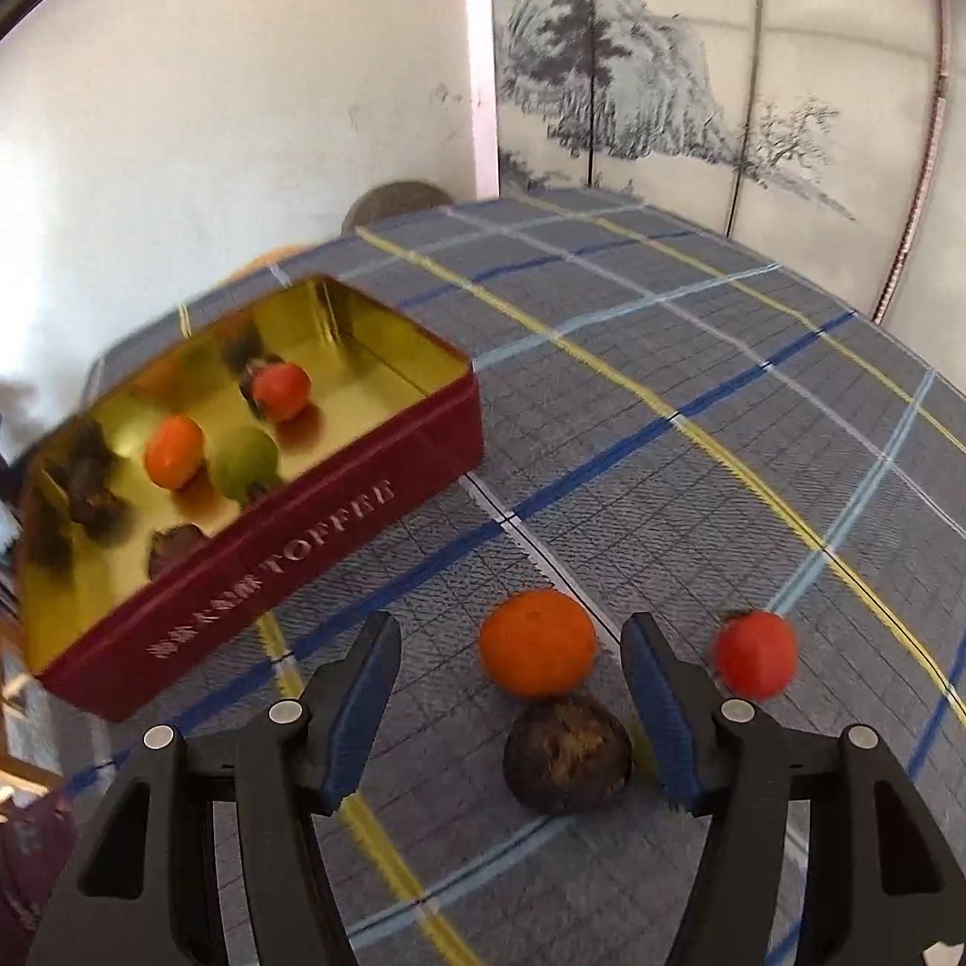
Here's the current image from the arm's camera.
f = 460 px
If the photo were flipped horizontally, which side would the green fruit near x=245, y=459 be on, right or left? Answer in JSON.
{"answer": "right"}
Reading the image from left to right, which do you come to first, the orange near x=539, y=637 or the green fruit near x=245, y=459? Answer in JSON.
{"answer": "the green fruit"}
